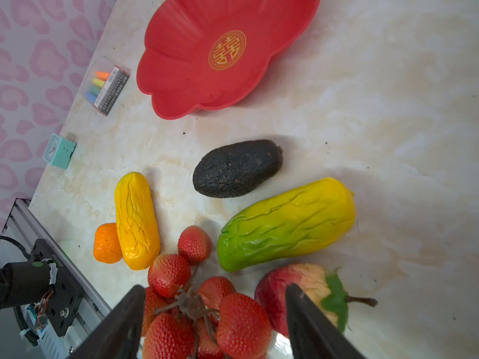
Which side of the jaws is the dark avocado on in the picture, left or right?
right
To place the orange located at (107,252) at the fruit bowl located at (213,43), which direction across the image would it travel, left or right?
right
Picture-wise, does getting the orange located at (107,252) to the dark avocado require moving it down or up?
up
